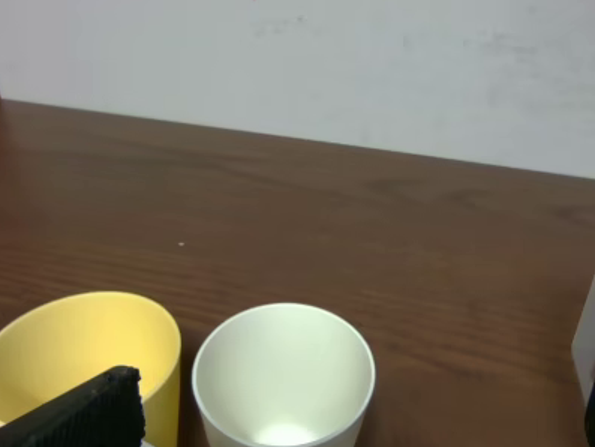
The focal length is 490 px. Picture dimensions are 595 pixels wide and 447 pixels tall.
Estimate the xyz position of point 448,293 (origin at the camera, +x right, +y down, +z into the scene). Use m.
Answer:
(0.121, 0.056, 0.377)

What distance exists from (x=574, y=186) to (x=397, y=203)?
0.229 metres

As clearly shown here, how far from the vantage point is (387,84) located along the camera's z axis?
21.90 inches

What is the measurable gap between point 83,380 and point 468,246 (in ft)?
1.054

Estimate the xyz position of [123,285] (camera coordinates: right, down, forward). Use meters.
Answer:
(-0.127, 0.046, 0.381)

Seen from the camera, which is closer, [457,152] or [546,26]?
[546,26]

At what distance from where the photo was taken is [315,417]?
10.14 inches

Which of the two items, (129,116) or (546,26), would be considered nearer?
(546,26)

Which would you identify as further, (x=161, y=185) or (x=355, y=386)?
(x=161, y=185)

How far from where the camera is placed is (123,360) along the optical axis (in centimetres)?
25.8

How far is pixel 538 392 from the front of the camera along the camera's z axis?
29.5 cm

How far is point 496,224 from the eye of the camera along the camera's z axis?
1.532 ft

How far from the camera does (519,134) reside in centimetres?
54.7

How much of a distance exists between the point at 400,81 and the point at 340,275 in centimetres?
27.2

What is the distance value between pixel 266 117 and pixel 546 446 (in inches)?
18.86

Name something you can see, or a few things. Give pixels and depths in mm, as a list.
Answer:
- yellow cup [72, 363]: 253 mm
- white cup [281, 392]: 259 mm

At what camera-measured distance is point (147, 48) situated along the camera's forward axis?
24.35 inches

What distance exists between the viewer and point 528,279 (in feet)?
1.289
